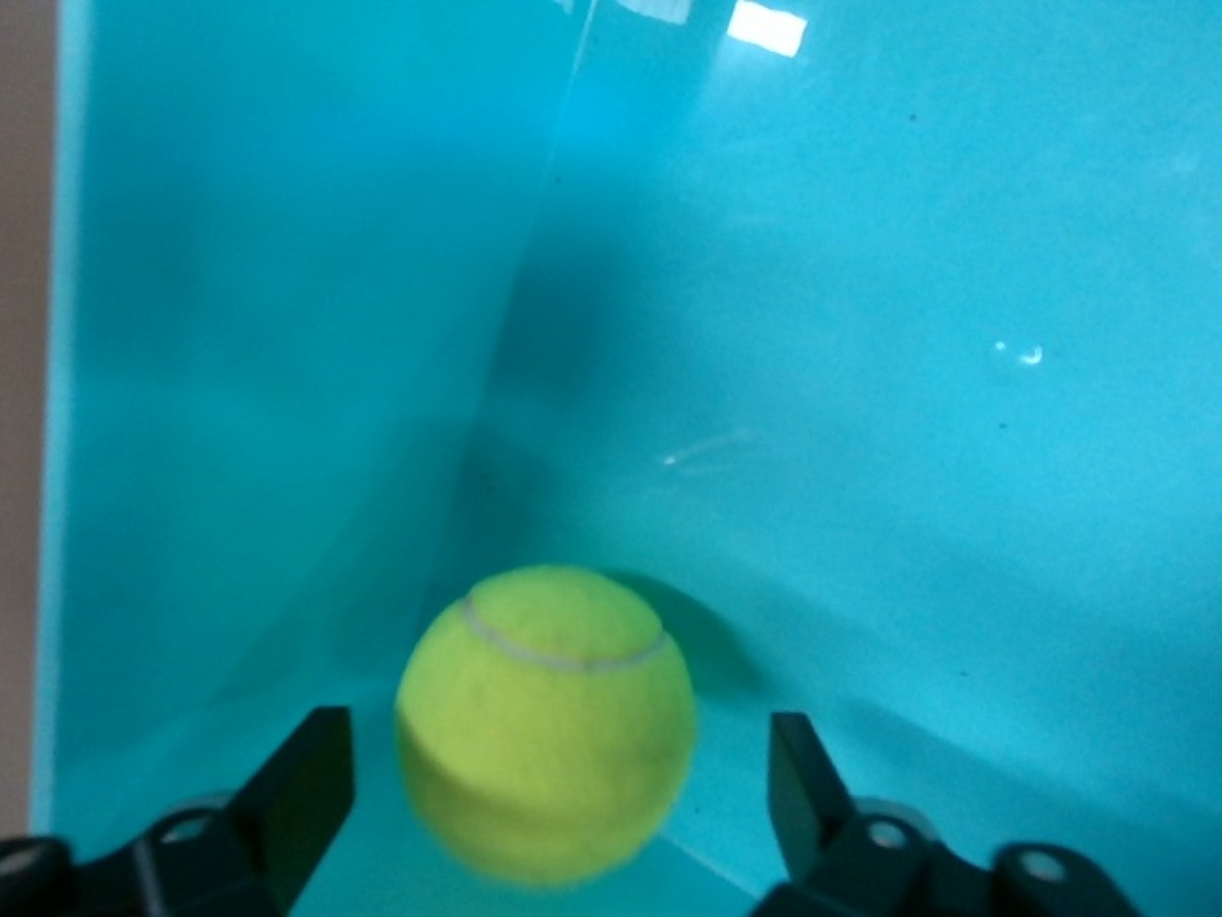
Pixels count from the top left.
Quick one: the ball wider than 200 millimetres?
No
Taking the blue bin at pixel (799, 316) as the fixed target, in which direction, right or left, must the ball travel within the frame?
Right
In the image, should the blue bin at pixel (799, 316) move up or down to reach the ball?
Down
